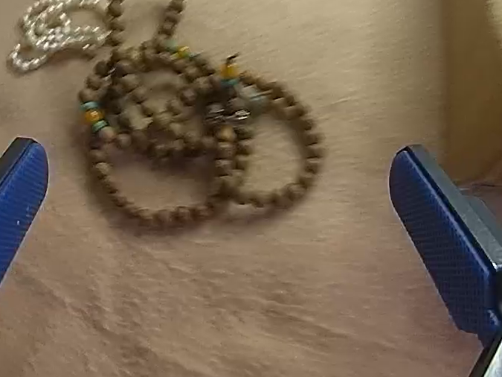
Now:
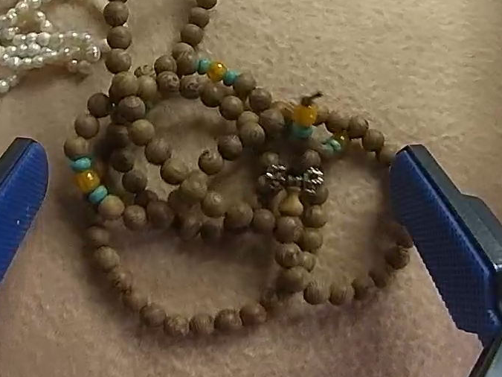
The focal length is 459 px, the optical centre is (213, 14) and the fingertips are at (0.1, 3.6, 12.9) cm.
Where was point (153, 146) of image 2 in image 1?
[136, 91]
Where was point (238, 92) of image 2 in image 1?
[196, 65]
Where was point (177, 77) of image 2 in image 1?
[154, 53]
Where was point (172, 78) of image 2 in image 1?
[151, 53]
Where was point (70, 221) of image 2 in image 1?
[78, 147]
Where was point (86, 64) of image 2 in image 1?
[94, 48]
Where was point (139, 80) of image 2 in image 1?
[129, 52]
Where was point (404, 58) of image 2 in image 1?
[319, 46]
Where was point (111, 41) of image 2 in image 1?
[111, 27]
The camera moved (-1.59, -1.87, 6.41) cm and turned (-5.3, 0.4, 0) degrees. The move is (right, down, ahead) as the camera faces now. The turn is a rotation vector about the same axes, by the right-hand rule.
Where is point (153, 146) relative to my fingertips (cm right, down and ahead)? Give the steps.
Match in image 1: (136, 91)
Lens distortion: small
Without the rotation = (136, 91) rotated by (5.3, -0.4, 0) degrees = (134, 48)
Shift in y = 48 − 146 = -98 px
Pixels from centre = 48 − 14 = 34 px
Depth = (focal length × move down − pixels from centre × move ahead) ÷ shift = (459 × (-1.87) − 34 × 6.41) ÷ (-98) = (-858.33 − 217.94) ÷ (-98) = -1076.27 ÷ (-98) = 11.0 cm
Right of the camera ≈ -1.5 cm
Down from the camera ≈ 3.3 cm
From the fingertips = (right, down, depth) − fingertips = (-1.5, 3.3, 11.0) − (0.1, 3.6, 12.9) = (-1.6, -0.3, -1.9) cm
Between the fingers? yes
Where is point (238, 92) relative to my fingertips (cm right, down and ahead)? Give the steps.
Match in image 1: (196, 65)
Lens distortion: small
Without the rotation = (196, 65) rotated by (5.3, -0.4, 0) degrees = (193, 22)
Shift in y = 22 − 92 = -70 px
Pixels from centre = 22 − 14 = 8 px
Depth = (focal length × move down − pixels from centre × move ahead) ÷ shift = (459 × (-1.87) − 8 × 6.41) ÷ (-70) = (-858.33 − 51.28) ÷ (-70) = -909.61 ÷ (-70) = 13.0 cm
Right of the camera = (x − centre x) × depth ÷ focal length = (238 − 213) × 13.0 ÷ 459 = 0.7 cm
Down from the camera = (y − centre y) × depth ÷ focal length = (92 − 14) × 13.0 ÷ 459 = 2.2 cm
From the fingertips = (right, down, depth) − fingertips = (0.7, 2.2, 13.0) − (0.1, 3.6, 12.9) = (0.6, -1.4, 0.1) cm
Between the fingers? maybe
